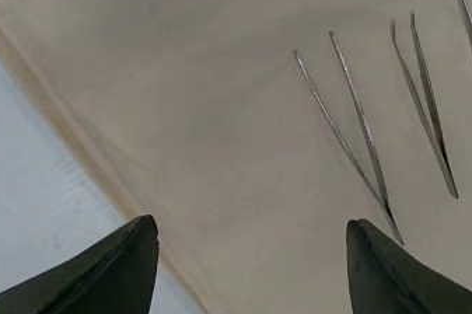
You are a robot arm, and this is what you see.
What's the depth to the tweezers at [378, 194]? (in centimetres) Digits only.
32.7
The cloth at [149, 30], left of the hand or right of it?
left
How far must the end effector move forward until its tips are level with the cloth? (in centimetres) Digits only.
13.3
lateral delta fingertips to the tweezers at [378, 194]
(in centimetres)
right 6.7
